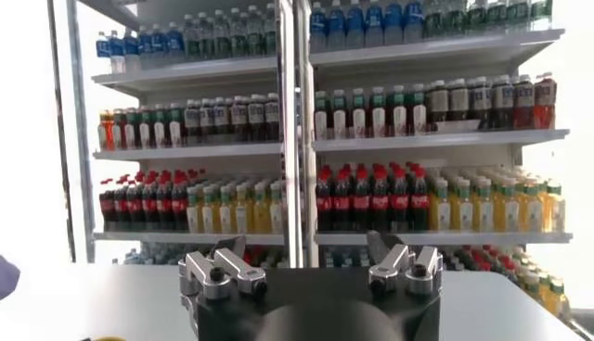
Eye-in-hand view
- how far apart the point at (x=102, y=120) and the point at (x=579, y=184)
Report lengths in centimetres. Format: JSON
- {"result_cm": 197.9}
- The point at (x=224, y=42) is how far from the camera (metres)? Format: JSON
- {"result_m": 1.282}
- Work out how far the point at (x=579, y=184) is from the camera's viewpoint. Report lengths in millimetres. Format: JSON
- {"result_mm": 1156}
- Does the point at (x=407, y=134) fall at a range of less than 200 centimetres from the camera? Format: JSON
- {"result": true}
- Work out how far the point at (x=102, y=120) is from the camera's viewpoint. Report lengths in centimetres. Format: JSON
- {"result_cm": 137.6}
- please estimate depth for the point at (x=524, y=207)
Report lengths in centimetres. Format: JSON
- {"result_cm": 104.9}
